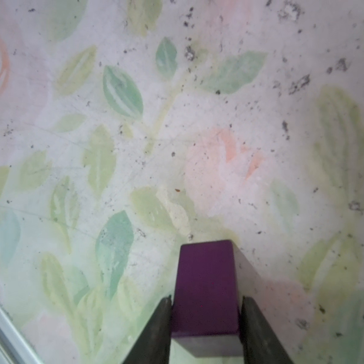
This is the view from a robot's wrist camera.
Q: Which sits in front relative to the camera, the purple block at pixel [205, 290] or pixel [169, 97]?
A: the purple block at pixel [205, 290]
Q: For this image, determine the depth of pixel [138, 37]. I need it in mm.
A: 129 mm
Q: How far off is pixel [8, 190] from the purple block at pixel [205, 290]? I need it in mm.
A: 144 mm
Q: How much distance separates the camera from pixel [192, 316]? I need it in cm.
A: 8.3 cm
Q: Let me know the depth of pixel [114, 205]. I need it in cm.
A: 12.7 cm
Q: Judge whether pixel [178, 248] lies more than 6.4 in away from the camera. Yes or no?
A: no
